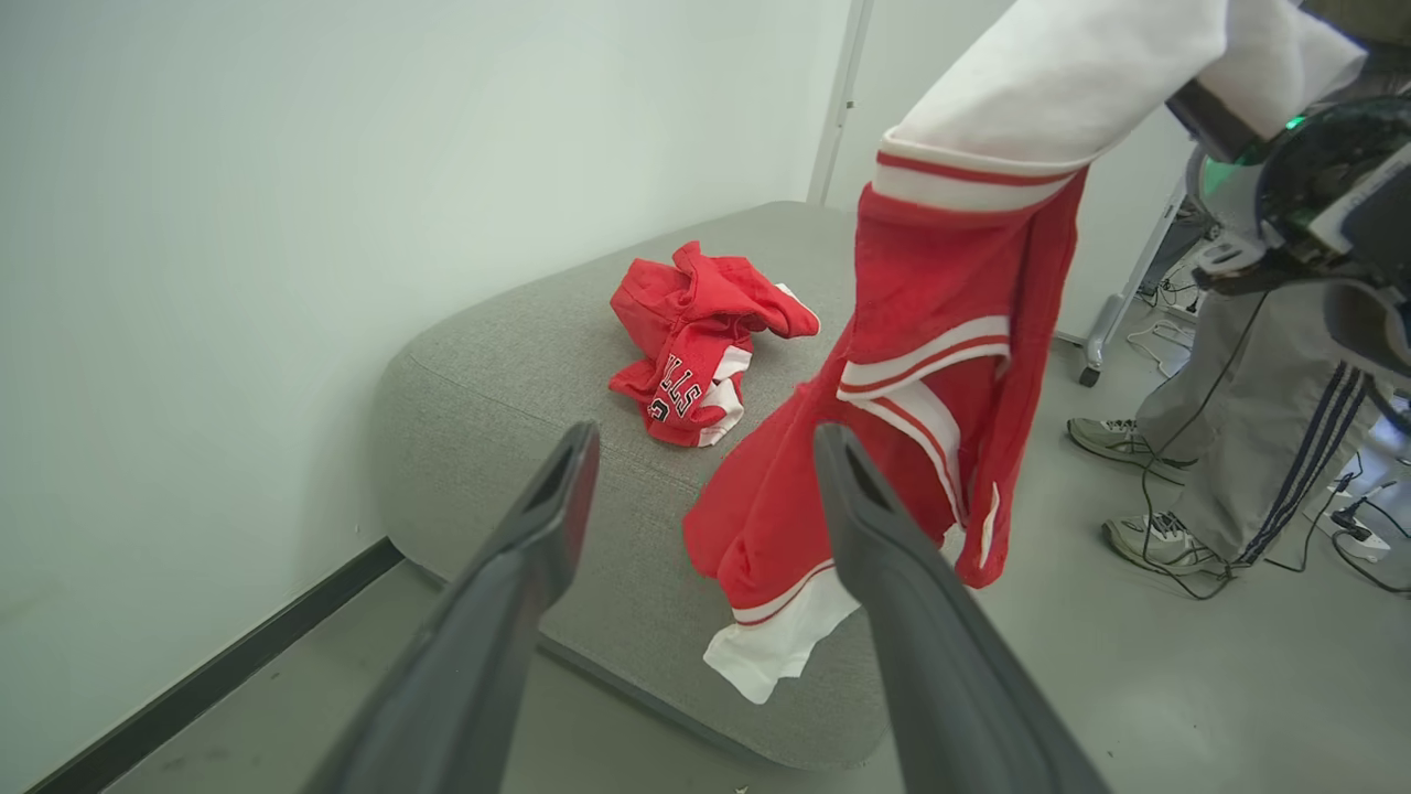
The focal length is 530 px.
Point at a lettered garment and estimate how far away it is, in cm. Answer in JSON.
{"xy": [688, 343], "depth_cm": 40.0}
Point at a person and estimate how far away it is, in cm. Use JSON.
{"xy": [1245, 441], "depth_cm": 77.6}
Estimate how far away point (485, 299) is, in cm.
64.0
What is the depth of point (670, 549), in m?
0.403
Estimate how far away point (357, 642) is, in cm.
57.3
